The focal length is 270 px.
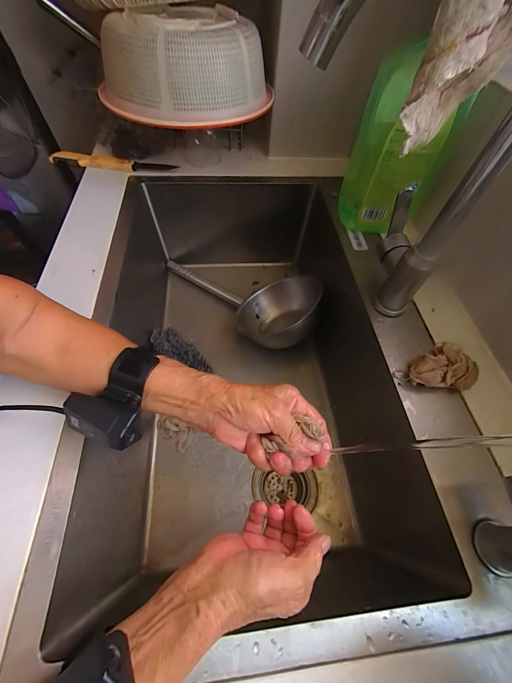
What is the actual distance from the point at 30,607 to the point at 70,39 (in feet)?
3.03

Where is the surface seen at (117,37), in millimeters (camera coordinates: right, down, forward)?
(-182, -400, 360)

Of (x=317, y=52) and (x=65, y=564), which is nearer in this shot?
(x=317, y=52)

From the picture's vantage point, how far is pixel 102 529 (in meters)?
0.30

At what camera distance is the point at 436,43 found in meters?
0.15

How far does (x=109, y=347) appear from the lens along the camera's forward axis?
0.882ft

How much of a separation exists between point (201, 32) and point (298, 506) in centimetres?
57.2

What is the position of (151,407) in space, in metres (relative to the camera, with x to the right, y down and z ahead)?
(-0.104, 0.066, 0.271)

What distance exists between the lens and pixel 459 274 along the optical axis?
1.241 feet

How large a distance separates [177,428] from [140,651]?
310 millimetres

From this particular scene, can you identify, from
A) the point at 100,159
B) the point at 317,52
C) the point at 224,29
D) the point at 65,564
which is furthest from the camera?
the point at 100,159

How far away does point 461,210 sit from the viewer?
0.27 metres

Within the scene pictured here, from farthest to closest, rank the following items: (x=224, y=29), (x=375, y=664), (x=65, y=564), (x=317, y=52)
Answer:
(x=224, y=29) → (x=65, y=564) → (x=375, y=664) → (x=317, y=52)

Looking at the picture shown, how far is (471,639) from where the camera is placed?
0.22 meters

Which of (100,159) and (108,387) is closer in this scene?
(108,387)

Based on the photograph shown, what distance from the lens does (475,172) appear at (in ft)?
0.82

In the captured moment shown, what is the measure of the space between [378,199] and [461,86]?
0.25m

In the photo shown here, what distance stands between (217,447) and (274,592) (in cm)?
29.5

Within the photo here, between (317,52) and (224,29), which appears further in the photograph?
(224,29)

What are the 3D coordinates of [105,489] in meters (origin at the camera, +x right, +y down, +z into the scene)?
(-0.170, 0.168, 0.310)

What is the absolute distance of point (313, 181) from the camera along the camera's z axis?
569 mm

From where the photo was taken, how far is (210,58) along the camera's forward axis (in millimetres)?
367

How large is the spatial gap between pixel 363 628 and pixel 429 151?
528 mm
